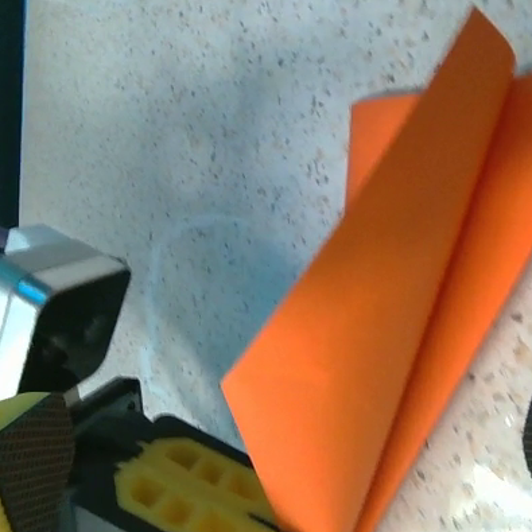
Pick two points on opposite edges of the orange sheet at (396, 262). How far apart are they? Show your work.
Actual size: about 12.6 cm
Edge pixels: (266, 491), (513, 58)
Apparent size = sqrt((513 - 266)^2 + (491 - 58)^2) = 498 px
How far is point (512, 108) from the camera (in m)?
0.125
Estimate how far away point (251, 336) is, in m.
0.226
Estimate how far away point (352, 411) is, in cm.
12.8
